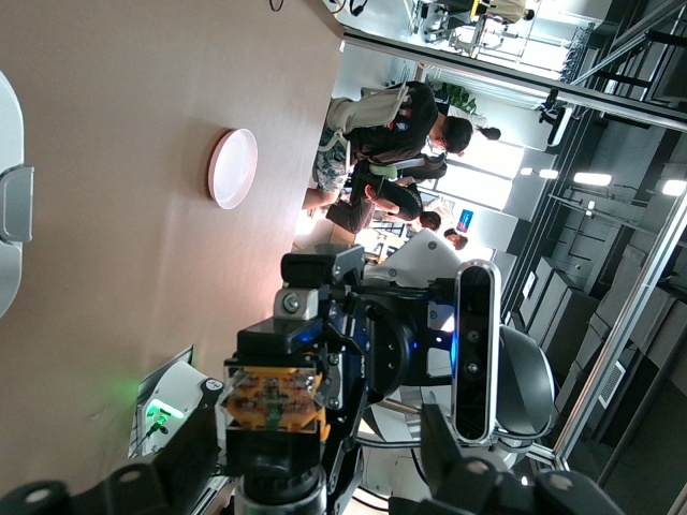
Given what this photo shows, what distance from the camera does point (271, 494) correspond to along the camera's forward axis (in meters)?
0.14

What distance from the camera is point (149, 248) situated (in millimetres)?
773

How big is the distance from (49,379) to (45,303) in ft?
0.45

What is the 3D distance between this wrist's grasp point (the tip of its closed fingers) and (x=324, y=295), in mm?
53

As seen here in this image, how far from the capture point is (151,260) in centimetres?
79.3

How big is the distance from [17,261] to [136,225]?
1.238ft

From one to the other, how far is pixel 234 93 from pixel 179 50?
0.20 meters

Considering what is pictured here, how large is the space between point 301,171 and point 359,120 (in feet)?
3.65

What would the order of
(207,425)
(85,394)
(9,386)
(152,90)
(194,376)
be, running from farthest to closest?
(194,376) → (85,394) → (152,90) → (9,386) → (207,425)

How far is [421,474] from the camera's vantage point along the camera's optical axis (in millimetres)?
677

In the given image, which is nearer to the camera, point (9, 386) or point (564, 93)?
point (9, 386)

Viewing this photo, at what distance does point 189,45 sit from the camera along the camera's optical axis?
2.289 feet

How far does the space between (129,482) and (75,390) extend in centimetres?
74.0

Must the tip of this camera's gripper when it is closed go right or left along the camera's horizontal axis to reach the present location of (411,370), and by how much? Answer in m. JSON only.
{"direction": "right", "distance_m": 0.049}

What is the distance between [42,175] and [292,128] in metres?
0.81

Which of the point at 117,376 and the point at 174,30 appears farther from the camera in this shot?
the point at 117,376

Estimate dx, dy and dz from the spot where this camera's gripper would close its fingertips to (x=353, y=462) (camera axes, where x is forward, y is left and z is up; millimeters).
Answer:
(54, -14, -43)

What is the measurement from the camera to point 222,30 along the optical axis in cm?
76.9

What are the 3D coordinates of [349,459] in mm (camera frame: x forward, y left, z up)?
(217, -1, -103)

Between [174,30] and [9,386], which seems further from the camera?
[174,30]

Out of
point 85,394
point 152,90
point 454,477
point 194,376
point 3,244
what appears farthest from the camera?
point 194,376

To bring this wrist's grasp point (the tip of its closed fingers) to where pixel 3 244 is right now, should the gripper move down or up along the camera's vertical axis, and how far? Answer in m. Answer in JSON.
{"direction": "up", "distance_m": 0.077}

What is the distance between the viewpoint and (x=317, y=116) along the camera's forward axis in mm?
1404

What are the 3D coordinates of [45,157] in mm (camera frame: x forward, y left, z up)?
(514, 376, 131)

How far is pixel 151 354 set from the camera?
897 mm

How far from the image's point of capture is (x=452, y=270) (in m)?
0.29

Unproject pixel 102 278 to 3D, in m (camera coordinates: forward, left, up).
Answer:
(0.678, 0.401, -0.027)
